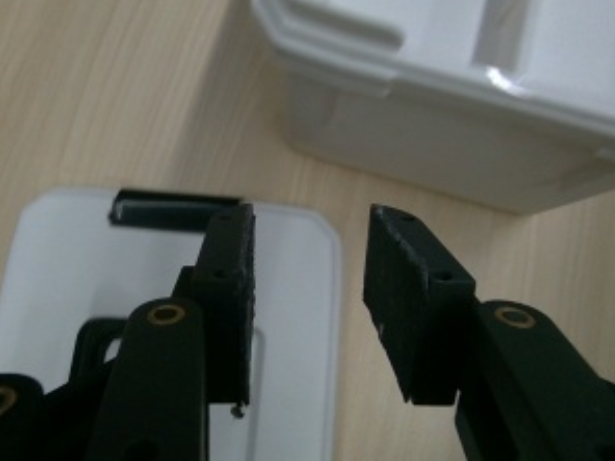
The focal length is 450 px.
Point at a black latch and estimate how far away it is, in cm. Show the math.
Location: (163, 210)
Edges: (172, 228), (175, 193)
Span in pixels = sqrt((175 - 172)^2 + (228 - 193)^2) = 35 px
Real span: about 1.9 cm
Depth = focal length * real span / span in pixels = 450 * 1.9 / 35 = 24.4 cm
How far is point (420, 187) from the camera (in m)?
0.268
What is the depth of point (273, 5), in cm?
13.9
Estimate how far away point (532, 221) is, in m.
0.263
